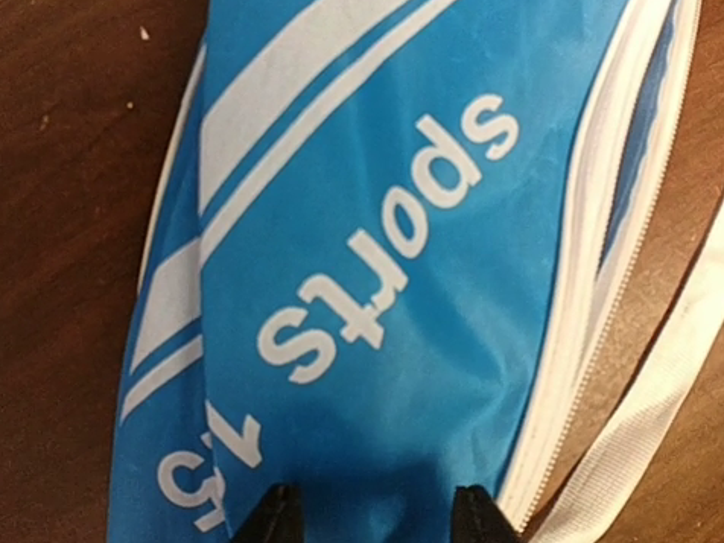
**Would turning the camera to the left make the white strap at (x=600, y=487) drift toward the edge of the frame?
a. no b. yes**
b

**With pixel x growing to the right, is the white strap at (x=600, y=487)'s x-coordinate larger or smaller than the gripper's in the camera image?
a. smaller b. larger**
b

